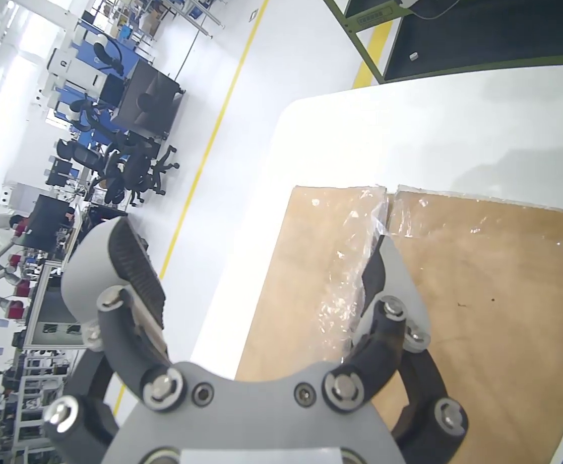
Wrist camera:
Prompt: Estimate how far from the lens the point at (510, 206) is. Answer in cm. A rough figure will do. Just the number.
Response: 16

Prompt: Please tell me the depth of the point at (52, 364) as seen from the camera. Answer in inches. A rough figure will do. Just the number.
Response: 142

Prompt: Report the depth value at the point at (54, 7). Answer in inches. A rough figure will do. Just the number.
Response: 121

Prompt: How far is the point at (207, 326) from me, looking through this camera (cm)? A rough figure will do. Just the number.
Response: 59

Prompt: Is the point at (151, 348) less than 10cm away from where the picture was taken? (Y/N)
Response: Y

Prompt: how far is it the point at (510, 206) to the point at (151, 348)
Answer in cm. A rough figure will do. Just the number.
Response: 21

